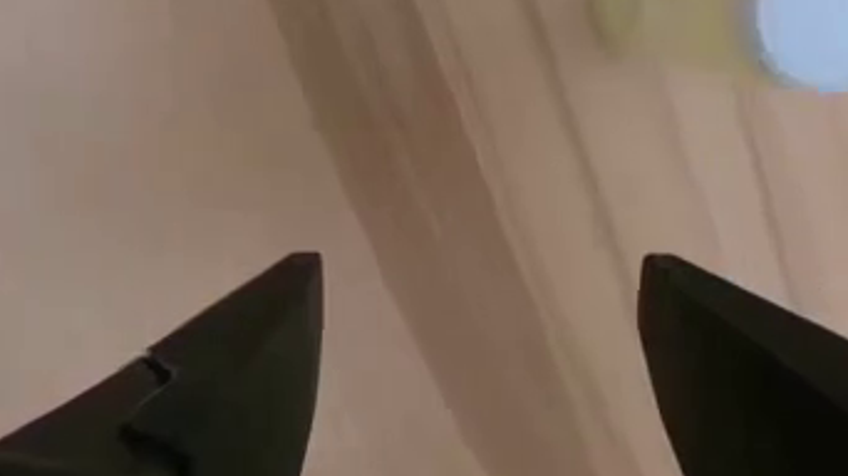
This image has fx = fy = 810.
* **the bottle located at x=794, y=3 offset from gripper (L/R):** Right 4 cm.
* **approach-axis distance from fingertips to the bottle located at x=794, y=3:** 2 cm.
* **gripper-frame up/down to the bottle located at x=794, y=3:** Up 3 cm.
